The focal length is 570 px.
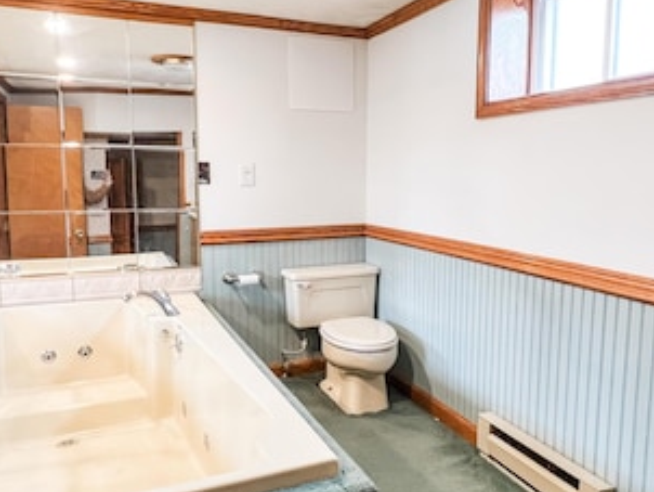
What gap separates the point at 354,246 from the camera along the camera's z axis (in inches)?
135

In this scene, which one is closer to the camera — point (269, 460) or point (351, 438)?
point (269, 460)

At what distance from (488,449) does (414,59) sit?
1873mm

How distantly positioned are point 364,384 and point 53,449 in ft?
4.51

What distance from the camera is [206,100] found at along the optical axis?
3.01 meters

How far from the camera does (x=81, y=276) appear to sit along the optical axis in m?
2.88

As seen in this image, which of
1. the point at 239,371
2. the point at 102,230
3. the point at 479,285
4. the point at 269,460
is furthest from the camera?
the point at 102,230

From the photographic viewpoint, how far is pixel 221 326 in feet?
8.11

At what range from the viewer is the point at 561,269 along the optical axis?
1.97 m

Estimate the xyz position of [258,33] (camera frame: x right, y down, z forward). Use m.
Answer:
(-0.35, -1.14, 3.07)

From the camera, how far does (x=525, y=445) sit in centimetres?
213

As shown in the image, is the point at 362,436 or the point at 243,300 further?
the point at 243,300

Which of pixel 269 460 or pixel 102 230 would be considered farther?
pixel 102 230

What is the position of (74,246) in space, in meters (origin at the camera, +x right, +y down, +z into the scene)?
(-1.27, 0.00, 2.98)

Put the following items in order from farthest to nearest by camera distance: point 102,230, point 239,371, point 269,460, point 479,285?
point 102,230
point 479,285
point 239,371
point 269,460

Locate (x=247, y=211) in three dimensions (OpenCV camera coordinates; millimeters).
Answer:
(-420, -190, 3148)

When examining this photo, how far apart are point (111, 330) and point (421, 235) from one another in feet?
5.19

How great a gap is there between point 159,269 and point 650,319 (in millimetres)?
2311

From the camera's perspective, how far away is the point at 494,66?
230 cm

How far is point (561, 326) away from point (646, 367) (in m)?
0.36

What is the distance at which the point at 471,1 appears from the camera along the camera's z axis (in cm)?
238

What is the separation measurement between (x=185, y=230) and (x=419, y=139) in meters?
1.32

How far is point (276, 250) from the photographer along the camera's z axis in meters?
3.23
